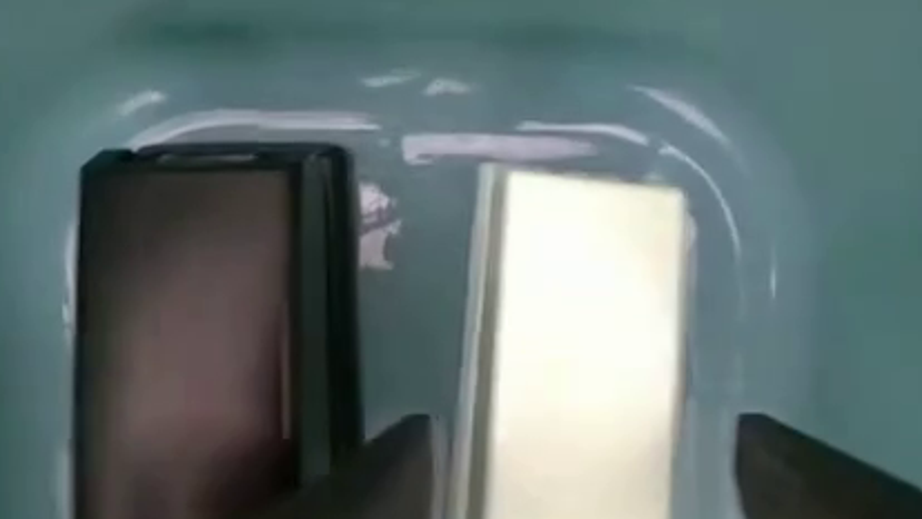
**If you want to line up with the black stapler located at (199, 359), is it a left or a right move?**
Left.

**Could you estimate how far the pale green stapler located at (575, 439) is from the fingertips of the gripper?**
0.4 inches.

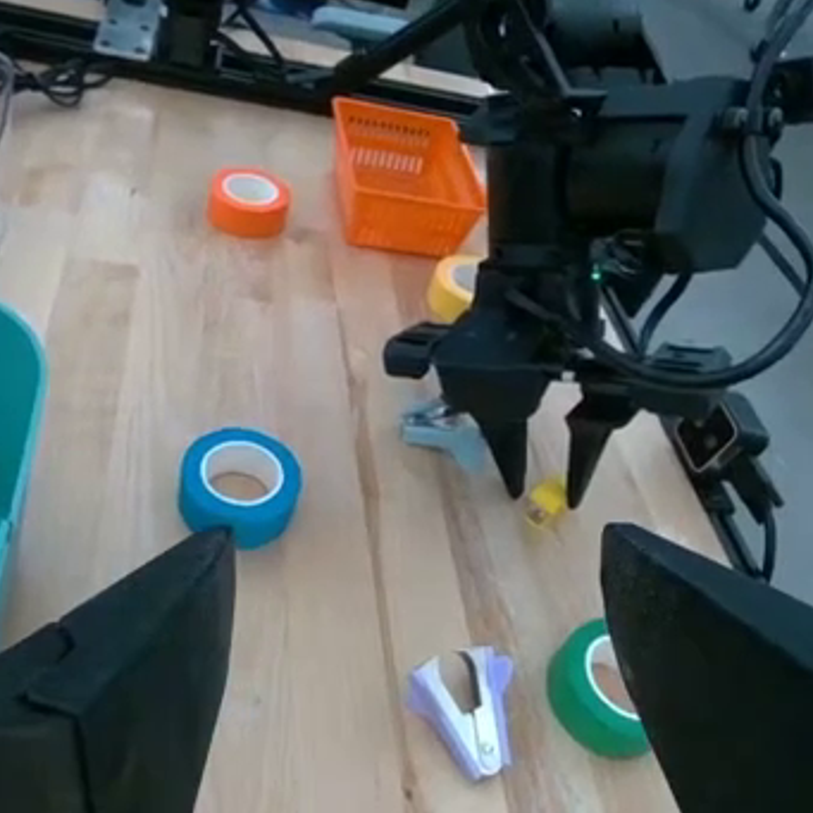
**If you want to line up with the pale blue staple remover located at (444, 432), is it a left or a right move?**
Right.

